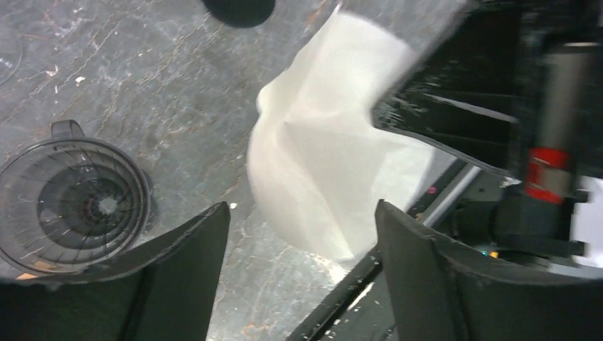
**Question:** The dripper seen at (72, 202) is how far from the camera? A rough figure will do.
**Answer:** 28 cm

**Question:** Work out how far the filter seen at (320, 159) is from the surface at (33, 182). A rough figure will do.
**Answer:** 23 cm

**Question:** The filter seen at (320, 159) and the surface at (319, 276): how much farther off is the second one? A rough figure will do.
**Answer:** 20 cm

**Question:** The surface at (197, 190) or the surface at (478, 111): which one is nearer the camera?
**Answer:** The surface at (478, 111)

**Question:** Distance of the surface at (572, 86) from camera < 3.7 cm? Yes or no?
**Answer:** No

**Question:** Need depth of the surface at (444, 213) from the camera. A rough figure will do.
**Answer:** 41 cm

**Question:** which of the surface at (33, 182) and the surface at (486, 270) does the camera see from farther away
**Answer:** The surface at (33, 182)

